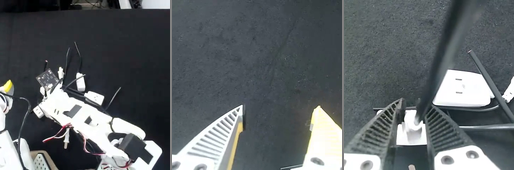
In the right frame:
(1) Find the depth of the white two-prong plug at 411,127.
Solution: 11.0 cm.
(2) Find the depth of the white outlet socket at 411,137.
Solution: 11.7 cm.
(3) Find the depth of the point at 416,136.
Solution: 11.7 cm.
(4) Find the depth of the point at 363,16.
Solution: 20.1 cm.
(5) Find the depth of the point at 446,6.
Solution: 19.1 cm.
(6) Find the depth of the point at 511,14.
Solution: 18.0 cm.
(7) Does the point at 390,93 fall at a range of less than 10 cm from the camera? Yes or no?
Solution: No.
(8) At what distance from the camera does the point at 386,87 appear?
Solution: 17.0 cm.
